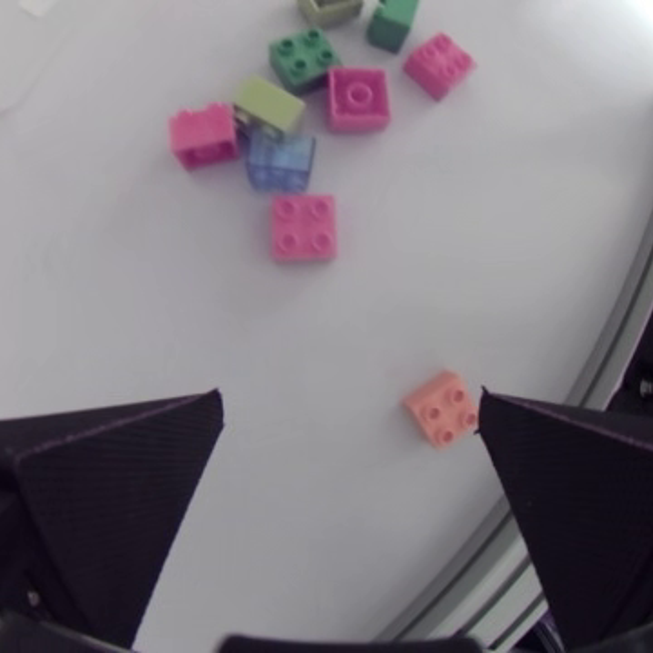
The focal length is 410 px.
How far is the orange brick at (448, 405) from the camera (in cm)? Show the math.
Real size ≈ 3.2 cm
Opposite edges: (418, 426), (468, 393)
Apparent size = sqrt((468 - 418)^2 + (426 - 393)^2) = 60 px
Distance = focal length * real size / apparent size = 410 * 3.2 / 60 = 21.9 cm
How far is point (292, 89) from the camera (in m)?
0.204
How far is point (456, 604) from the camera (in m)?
0.193
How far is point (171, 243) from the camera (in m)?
0.205
